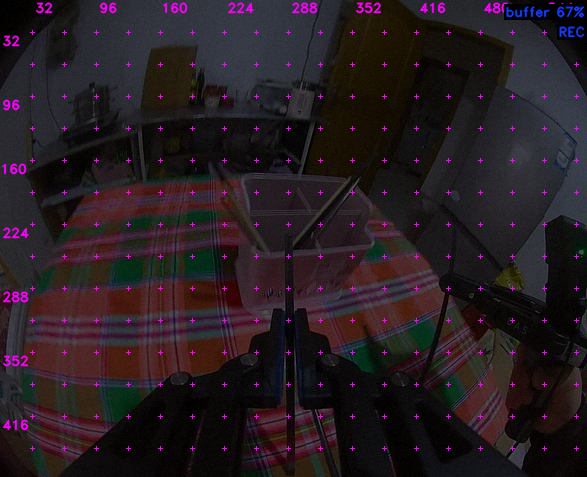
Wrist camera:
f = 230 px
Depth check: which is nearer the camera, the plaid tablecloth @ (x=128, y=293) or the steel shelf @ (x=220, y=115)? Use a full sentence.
Of the plaid tablecloth @ (x=128, y=293) and the steel shelf @ (x=220, y=115), the lower depth value goes to the plaid tablecloth.
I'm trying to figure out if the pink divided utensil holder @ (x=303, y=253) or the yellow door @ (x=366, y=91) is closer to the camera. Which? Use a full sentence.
Of the pink divided utensil holder @ (x=303, y=253) and the yellow door @ (x=366, y=91), the one in front from the camera's view is the pink divided utensil holder.
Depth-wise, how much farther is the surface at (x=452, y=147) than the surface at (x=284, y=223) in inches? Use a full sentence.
Taking the surface at (x=284, y=223) as the reference, the surface at (x=452, y=147) is farther away by 70.2 in.
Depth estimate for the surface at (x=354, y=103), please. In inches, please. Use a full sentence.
The surface at (x=354, y=103) has a depth from the camera of 51.7 in.
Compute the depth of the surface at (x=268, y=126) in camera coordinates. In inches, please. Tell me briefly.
The depth at the surface at (x=268, y=126) is 55.9 in.
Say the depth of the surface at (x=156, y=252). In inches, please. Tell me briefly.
The depth at the surface at (x=156, y=252) is 11.8 in.
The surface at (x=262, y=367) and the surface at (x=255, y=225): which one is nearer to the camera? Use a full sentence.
In this photo, of the surface at (x=262, y=367) and the surface at (x=255, y=225), the one closer to the camera is the surface at (x=262, y=367).
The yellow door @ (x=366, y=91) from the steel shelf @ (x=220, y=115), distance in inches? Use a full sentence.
The actual distance between the yellow door @ (x=366, y=91) and the steel shelf @ (x=220, y=115) is close to 43.1 in.
